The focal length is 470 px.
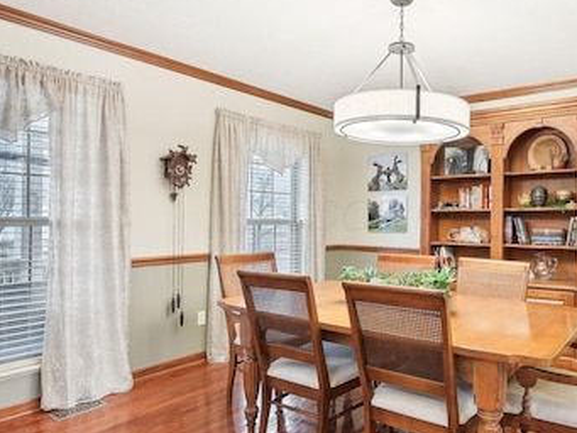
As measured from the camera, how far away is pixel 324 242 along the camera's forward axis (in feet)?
16.5

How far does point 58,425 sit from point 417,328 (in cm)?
236

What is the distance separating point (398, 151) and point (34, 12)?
10.4ft

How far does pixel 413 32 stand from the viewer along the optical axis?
2.94 m

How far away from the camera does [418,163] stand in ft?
15.4

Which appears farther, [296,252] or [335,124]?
[296,252]

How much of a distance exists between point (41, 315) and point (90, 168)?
0.98m

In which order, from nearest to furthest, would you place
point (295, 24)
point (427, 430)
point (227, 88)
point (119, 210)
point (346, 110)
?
point (427, 430), point (346, 110), point (295, 24), point (119, 210), point (227, 88)

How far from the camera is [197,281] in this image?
415 centimetres

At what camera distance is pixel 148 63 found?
3801 millimetres

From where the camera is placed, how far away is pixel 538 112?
3.49 meters

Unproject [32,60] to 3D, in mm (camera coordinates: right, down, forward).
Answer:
(-1499, -958, 3279)

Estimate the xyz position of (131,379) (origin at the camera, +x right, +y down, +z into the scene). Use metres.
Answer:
(-1.04, 1.14, 3.61)

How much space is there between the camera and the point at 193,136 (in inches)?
161

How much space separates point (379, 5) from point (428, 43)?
632mm

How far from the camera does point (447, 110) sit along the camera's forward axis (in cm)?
220

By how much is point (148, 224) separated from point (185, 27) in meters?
1.45

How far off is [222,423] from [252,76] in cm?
272

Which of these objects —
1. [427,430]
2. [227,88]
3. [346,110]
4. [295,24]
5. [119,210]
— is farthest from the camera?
[227,88]

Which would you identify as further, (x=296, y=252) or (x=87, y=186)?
(x=296, y=252)

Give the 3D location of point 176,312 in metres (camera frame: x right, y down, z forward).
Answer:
(-0.83, 0.76, 4.01)

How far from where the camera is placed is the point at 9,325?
10.7 ft
